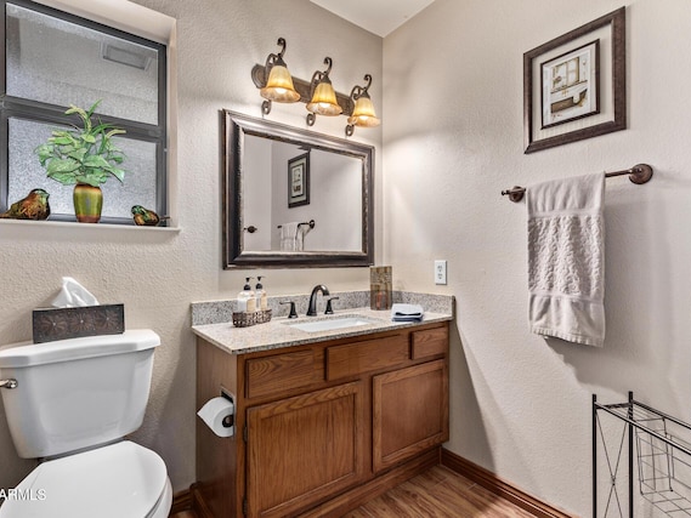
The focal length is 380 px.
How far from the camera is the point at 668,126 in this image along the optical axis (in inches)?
52.2

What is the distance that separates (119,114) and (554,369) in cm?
226

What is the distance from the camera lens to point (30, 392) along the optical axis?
1.25 meters

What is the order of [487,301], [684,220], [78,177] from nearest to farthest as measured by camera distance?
[684,220] < [78,177] < [487,301]

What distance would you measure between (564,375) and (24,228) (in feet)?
7.28

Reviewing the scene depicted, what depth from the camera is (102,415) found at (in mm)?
1365

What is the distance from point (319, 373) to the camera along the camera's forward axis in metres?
1.59

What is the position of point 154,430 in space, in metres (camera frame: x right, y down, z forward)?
(-0.83, 0.75, 1.68)

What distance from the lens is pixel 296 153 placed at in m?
2.14

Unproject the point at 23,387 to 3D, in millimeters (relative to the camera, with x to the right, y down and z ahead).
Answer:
(-1039, 416, 1240)

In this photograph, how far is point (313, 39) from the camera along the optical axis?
2.20 meters

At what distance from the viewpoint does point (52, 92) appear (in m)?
1.63

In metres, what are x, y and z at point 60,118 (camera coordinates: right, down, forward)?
(-1.21, -0.60, 1.63)

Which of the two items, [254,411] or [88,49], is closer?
[254,411]

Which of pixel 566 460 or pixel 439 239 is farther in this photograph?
pixel 439 239

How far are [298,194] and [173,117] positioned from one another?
713mm

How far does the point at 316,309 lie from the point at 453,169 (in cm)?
108

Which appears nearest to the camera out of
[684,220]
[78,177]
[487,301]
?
[684,220]

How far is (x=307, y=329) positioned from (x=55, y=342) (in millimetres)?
992

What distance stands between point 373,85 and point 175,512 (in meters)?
2.57

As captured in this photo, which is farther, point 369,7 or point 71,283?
point 369,7

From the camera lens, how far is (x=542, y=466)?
1693mm

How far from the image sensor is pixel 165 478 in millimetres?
1183
